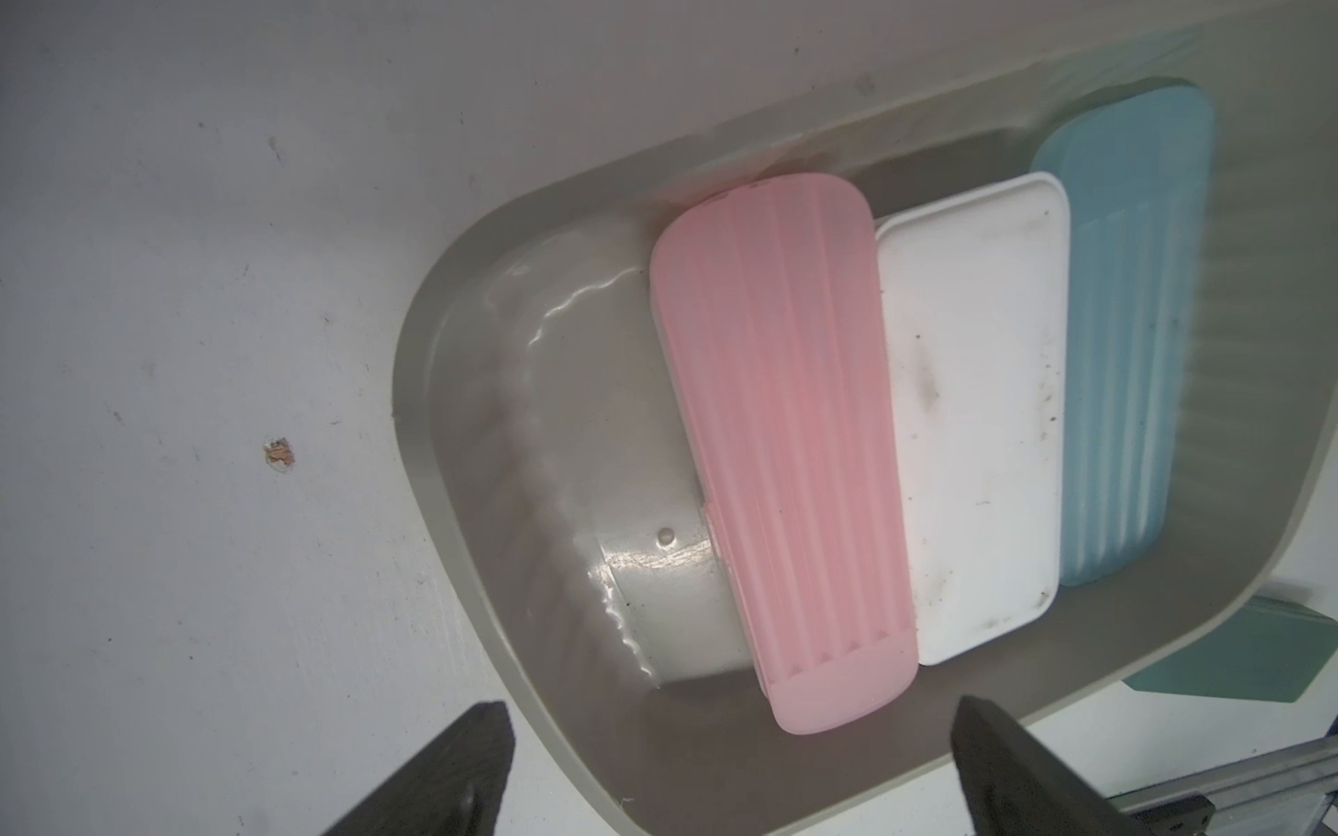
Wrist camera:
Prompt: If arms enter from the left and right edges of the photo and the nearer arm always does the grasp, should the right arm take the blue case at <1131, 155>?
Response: yes

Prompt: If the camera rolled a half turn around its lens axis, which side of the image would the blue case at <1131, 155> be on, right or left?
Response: left

